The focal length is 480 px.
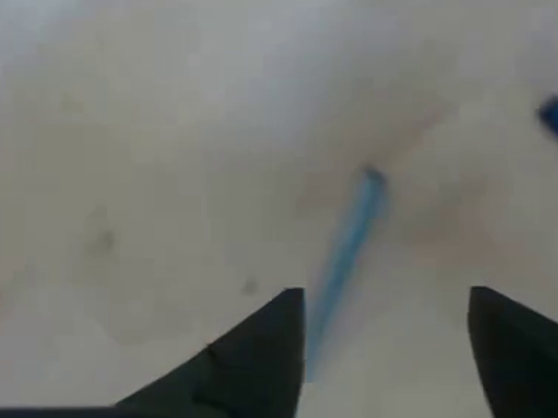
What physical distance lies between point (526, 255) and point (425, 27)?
0.08 meters

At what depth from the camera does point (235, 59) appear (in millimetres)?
150

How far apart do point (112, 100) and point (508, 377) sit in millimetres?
138

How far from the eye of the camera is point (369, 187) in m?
0.15

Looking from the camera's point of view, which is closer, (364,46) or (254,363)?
(254,363)

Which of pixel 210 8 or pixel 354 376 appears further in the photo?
pixel 354 376

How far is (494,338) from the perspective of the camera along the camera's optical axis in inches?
3.36

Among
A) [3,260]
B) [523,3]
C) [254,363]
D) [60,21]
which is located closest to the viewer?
[254,363]

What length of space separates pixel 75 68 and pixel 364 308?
121 mm

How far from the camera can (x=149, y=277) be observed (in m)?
0.17

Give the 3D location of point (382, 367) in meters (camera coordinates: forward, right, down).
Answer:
(0.167, 0.038, 0.057)

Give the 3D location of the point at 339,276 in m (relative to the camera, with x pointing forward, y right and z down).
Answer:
(0.161, 0.021, 0.023)

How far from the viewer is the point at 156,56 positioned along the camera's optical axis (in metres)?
0.15

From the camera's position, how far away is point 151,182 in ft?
0.54

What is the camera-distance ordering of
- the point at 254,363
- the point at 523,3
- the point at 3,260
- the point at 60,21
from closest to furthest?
1. the point at 254,363
2. the point at 523,3
3. the point at 60,21
4. the point at 3,260

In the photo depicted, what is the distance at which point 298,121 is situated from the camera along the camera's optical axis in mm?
151

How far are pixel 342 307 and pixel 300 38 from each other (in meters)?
0.09

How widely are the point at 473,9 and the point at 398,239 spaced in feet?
0.24

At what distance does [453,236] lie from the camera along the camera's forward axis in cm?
15.1

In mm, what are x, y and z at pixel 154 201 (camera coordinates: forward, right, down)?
(165, -40, -2)

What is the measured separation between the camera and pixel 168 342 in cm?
17.7

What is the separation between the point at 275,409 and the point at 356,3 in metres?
0.12

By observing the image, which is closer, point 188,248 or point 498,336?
point 498,336
